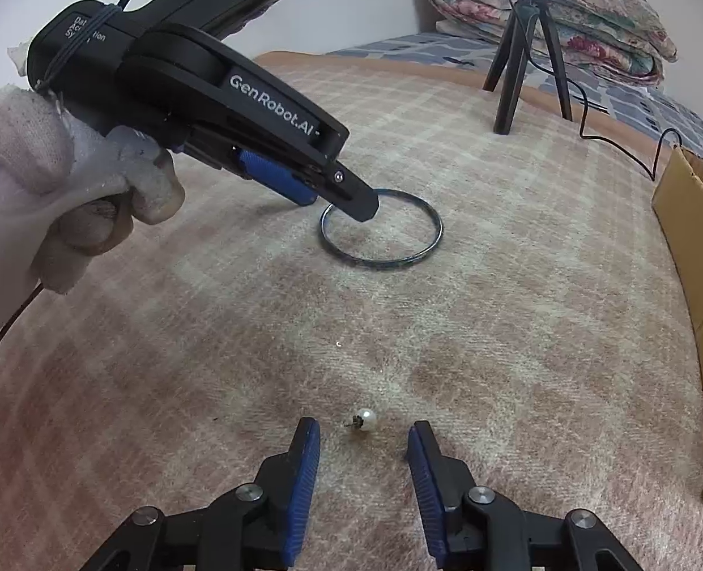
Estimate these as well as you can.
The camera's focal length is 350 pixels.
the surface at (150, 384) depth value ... 143 mm
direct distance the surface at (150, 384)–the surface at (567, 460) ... 187 mm
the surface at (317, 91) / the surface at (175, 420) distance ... 393 mm
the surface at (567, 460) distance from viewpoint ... 102 mm
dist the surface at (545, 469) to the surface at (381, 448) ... 64 mm
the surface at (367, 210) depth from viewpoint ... 180 mm
